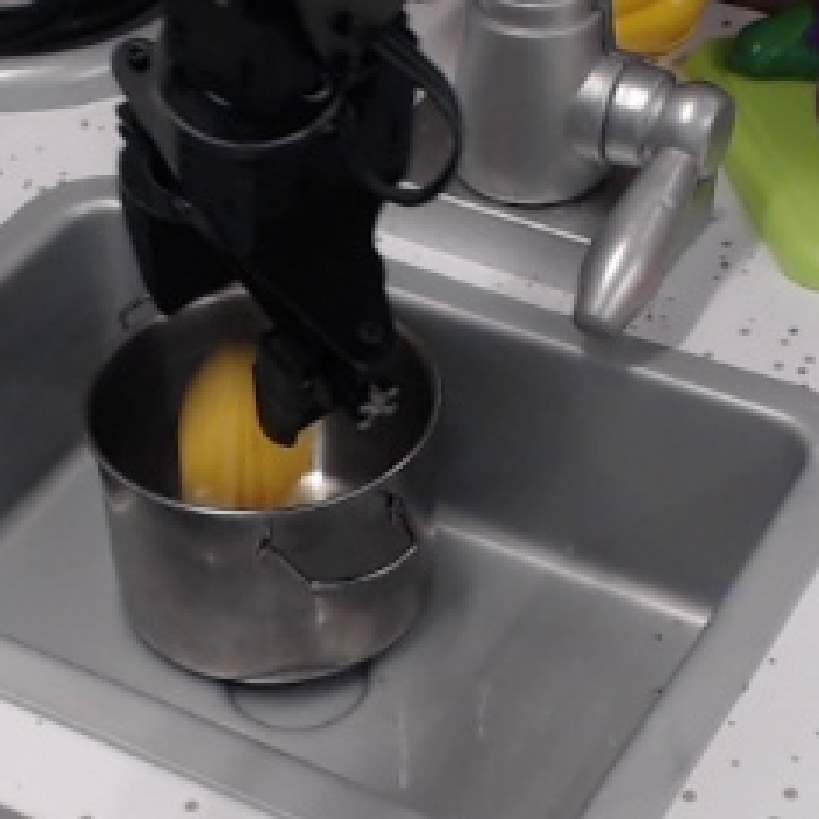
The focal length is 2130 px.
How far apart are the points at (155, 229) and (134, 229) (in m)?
0.008
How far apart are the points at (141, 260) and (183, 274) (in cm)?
1.2
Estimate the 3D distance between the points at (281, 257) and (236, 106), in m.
0.05
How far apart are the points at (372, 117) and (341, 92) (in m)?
0.02
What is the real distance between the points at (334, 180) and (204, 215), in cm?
3.1
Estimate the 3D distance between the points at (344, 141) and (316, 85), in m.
0.02
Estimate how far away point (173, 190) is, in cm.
50.5
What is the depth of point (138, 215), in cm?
51.0
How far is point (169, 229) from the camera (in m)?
0.52
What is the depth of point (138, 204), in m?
0.51
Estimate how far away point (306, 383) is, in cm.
48.7
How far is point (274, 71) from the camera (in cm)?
42.0
